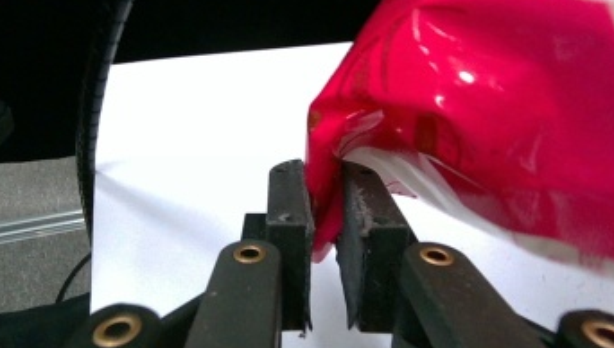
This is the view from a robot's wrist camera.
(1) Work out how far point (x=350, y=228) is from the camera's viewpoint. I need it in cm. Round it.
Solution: ~9 centimetres.
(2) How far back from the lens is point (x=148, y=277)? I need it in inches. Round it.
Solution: ~7 inches.
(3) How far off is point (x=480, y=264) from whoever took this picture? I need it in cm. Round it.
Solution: ~21 centimetres.
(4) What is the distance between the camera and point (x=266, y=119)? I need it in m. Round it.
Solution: ~0.31 metres.
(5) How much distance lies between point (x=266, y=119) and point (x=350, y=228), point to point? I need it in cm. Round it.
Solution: ~24 centimetres.
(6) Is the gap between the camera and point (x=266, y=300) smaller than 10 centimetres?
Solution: Yes.
